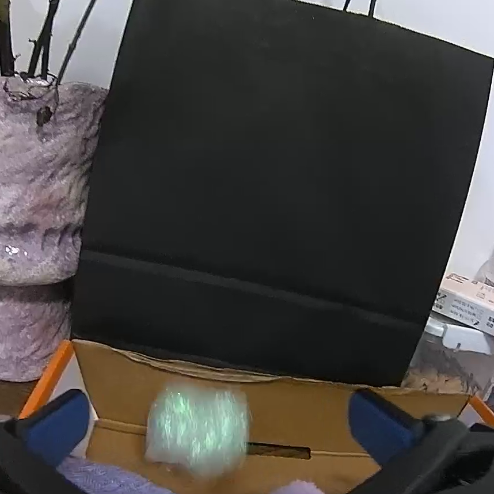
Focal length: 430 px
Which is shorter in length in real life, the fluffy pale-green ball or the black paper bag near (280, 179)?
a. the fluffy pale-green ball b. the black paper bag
a
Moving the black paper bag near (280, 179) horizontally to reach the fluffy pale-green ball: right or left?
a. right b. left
b
